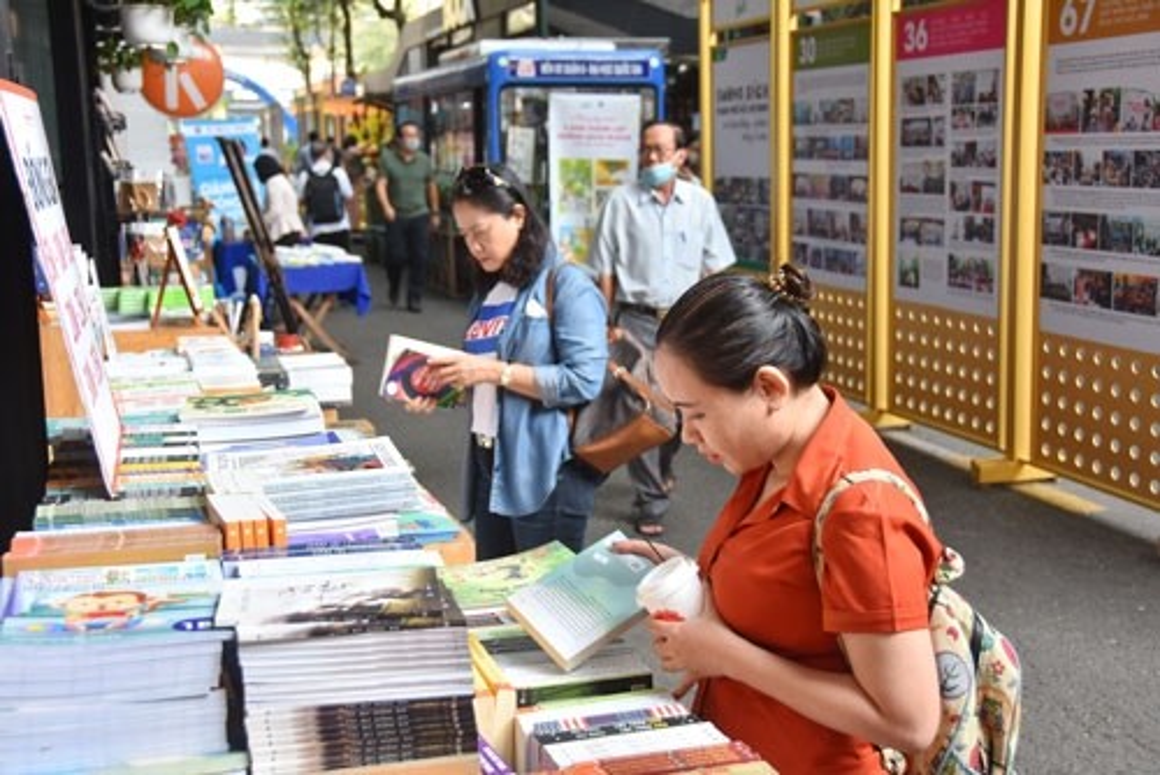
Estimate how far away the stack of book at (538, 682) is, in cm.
191.3
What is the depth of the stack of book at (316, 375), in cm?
414.1
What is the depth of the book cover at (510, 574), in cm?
232.6
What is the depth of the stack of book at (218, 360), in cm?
411.9
